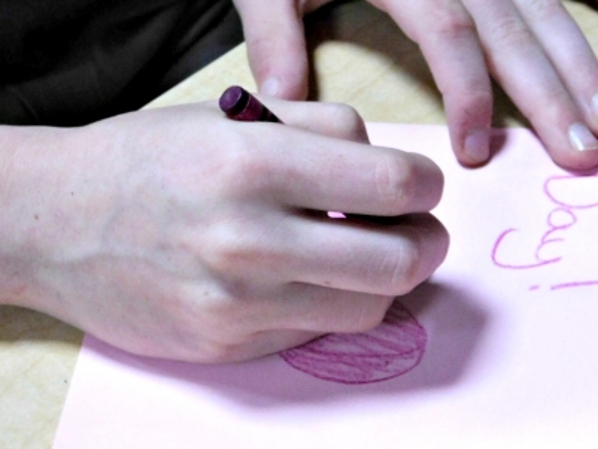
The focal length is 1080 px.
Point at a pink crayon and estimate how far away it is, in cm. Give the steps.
Position in the image: (245, 106)
Endpoints: (221, 96), (279, 123)
Span in pixels = √((279 − 221)² + (123 − 96)²) = 64 px
Actual span ≈ 1.5 cm
Distance = focal length × actual span / span in pixels = 1080 × 1.5 / 64 = 25.3 cm
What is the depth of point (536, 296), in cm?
28.3
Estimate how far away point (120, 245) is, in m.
0.265
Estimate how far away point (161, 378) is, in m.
0.277
